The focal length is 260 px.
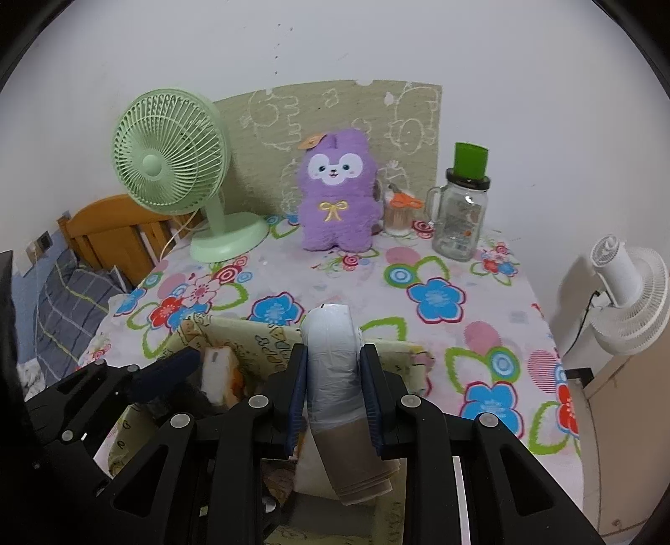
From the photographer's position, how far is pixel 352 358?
0.11 m

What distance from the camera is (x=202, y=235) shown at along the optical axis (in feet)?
1.57

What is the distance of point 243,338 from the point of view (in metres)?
0.19

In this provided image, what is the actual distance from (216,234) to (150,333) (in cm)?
23.7

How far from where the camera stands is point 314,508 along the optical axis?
147 mm

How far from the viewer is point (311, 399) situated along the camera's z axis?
10.6 cm

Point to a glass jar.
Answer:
[461,213]

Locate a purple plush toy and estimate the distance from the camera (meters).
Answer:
(335,197), 0.389 meters

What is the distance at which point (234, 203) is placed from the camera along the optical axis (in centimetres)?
56.2

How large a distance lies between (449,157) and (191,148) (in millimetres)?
439

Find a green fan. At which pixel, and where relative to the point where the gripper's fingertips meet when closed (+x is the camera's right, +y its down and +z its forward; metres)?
[176,168], offset (-0.222, -0.204, 0.157)

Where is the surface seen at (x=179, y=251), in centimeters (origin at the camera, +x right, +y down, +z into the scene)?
(-33.2, -7.7, 48.3)

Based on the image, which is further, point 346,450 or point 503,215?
point 503,215

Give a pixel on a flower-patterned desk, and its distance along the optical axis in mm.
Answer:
(440, 268), 382 mm

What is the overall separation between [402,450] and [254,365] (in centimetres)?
17.4

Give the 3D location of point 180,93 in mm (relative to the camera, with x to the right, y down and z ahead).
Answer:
(-201, -255, 222)

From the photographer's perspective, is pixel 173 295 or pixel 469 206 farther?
pixel 173 295

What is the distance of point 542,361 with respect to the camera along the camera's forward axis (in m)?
0.23

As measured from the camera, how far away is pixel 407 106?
1.202 feet

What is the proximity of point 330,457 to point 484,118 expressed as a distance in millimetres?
539
